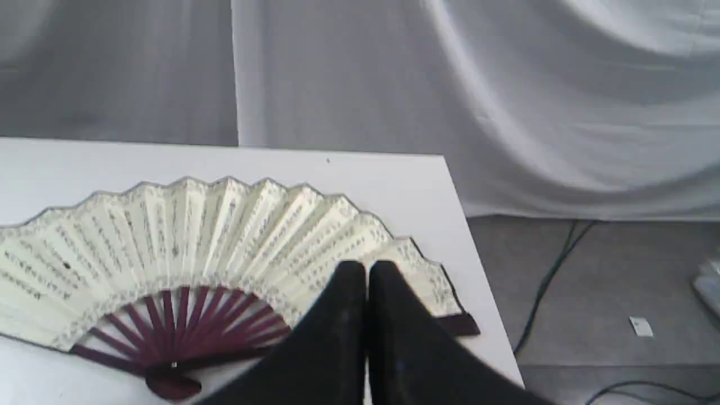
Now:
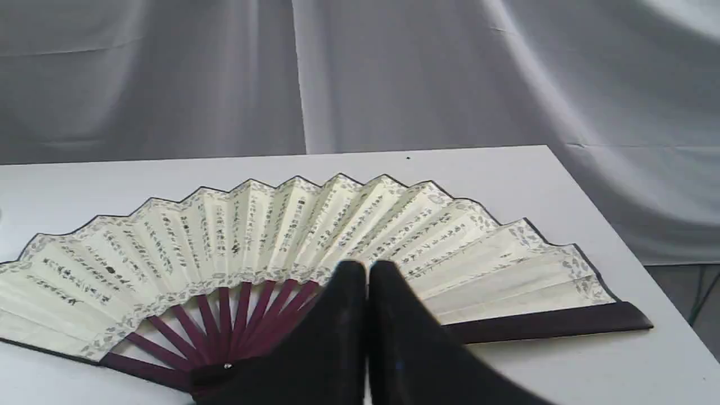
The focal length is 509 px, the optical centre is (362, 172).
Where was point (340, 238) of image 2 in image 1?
[264, 248]
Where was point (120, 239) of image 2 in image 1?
[71, 235]
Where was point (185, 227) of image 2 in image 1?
[129, 224]
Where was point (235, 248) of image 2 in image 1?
[175, 251]
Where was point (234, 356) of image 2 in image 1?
[178, 354]
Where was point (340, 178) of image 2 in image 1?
[267, 183]
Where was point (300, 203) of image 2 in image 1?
[231, 206]
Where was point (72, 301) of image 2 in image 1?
[37, 296]
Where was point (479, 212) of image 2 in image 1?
[378, 227]
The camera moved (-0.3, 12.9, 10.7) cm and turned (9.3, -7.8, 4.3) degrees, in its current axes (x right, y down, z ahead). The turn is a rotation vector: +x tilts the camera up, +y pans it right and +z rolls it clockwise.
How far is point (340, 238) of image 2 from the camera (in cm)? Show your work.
Same point in image 1: (264, 248)
Lens distortion: small
Corrected for the turn = (264, 248) rotated by (-9.3, 7.8, -4.3) degrees = (341, 338)
Parallax in y = 338 − 238 = 100 px
Pixels from centre = 338 − 172 = 166 px
Depth = (focal length × move down − pixels from centre × move ahead) ÷ parallax = (509 × 12.9 − 166 × 10.7) ÷ 100 = (6566.1 − 1776.2) ÷ 100 = 4789.9 ÷ 100 = 47.9 cm
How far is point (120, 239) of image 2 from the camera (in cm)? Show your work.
Same point in image 1: (71, 235)
Lens distortion: small
Corrected for the turn = (71, 235) rotated by (-9.3, 7.8, -4.3) degrees = (157, 333)
Parallax in y = 333 − 239 = 94 px
Pixels from centre = 333 − 172 = 161 px
Depth = (focal length × move down − pixels from centre × move ahead) ÷ parallax = (509 × 12.9 − 161 × 10.7) ÷ 94 = (6566.1 − 1722.7) ÷ 94 = 4843.4 ÷ 94 = 51.5 cm
